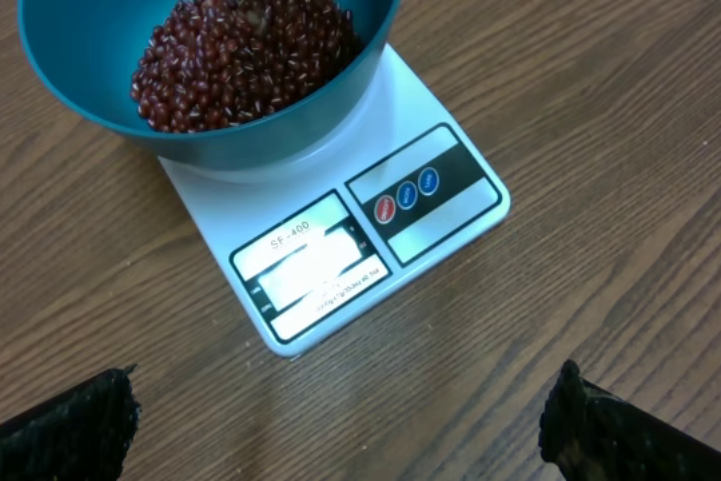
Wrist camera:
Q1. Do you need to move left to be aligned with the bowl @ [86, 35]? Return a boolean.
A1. True

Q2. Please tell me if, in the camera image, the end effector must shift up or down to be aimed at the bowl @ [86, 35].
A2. Up

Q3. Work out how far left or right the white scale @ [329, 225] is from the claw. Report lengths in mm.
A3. Left by 10 millimetres

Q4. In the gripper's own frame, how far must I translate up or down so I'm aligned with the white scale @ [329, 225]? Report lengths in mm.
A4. Down by 22 millimetres

